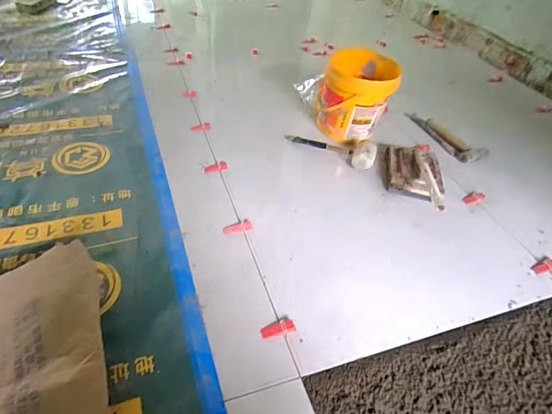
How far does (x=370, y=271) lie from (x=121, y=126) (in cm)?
94.7

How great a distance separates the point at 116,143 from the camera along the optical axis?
1.084 m

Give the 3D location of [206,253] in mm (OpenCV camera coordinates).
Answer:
(-179, 119, 839)

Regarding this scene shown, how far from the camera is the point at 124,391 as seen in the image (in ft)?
1.961

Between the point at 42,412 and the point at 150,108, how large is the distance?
103.2cm

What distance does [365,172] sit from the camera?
1.141m

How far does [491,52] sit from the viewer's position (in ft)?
6.124

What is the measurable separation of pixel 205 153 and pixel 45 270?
630 mm

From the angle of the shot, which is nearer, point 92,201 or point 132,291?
point 132,291

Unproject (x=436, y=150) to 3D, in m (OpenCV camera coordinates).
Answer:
(0.551, -0.197, 1.240)

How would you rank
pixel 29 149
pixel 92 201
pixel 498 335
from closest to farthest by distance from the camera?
pixel 498 335
pixel 92 201
pixel 29 149

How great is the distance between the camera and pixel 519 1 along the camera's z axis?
1.696 meters

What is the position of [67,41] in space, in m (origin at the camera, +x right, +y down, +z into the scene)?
(-1.048, -0.831, 1.583)

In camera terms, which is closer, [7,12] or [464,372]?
[464,372]

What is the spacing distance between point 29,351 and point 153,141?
0.758 meters

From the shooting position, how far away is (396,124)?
1390 millimetres

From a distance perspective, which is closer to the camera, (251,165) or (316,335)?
(316,335)

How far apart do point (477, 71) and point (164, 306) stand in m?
1.800

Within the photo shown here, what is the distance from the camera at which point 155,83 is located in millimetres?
1346

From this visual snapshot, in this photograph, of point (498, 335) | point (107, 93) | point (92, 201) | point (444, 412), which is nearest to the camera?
point (444, 412)

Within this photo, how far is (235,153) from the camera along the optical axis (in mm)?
1152

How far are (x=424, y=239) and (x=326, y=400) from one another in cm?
51.4

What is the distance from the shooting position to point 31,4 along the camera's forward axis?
179.6 cm
